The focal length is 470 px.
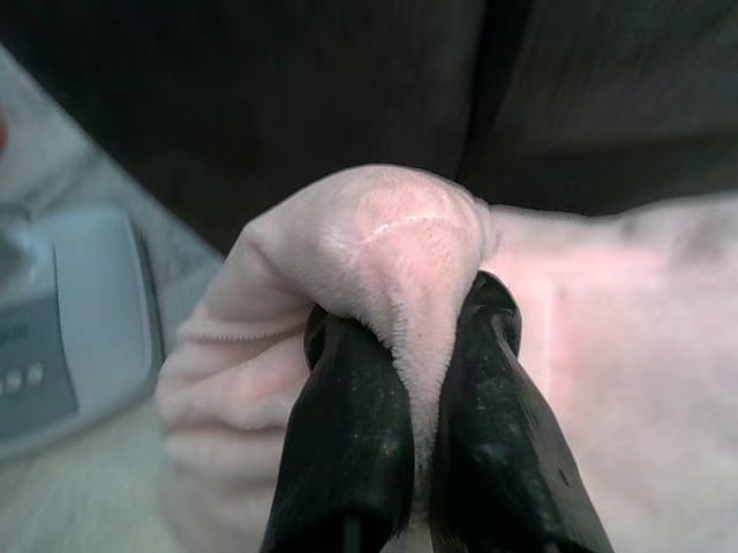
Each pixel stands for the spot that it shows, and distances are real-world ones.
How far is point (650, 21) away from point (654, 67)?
0.025 metres

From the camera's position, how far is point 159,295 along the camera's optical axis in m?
0.496

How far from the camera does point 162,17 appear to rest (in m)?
0.177

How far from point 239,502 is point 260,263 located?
0.199 feet

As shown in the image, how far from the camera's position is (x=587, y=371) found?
0.348 feet

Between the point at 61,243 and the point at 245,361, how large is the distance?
469mm

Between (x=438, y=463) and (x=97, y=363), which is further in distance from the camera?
(x=97, y=363)

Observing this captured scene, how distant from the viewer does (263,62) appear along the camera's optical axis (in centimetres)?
20.2

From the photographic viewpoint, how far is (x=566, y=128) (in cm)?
23.8

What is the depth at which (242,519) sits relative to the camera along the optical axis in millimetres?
111

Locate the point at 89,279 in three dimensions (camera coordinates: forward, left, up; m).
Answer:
(0.468, 0.288, -0.008)

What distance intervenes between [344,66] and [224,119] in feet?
0.207

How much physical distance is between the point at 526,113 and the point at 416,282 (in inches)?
7.93

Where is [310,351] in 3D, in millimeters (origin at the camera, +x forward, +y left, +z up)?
(82, 11, -14)

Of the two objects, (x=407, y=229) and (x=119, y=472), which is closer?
(x=407, y=229)

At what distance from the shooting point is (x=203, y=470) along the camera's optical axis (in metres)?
0.113

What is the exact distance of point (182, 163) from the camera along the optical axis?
0.250 meters

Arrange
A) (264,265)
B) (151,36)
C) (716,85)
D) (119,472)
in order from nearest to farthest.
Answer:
(264,265)
(151,36)
(716,85)
(119,472)

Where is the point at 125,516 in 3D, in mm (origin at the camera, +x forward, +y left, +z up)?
(398, 214, -212)

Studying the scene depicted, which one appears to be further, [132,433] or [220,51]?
[132,433]

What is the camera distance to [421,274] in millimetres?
67

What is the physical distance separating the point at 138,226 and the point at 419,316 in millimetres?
550

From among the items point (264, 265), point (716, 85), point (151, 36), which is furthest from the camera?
point (716, 85)
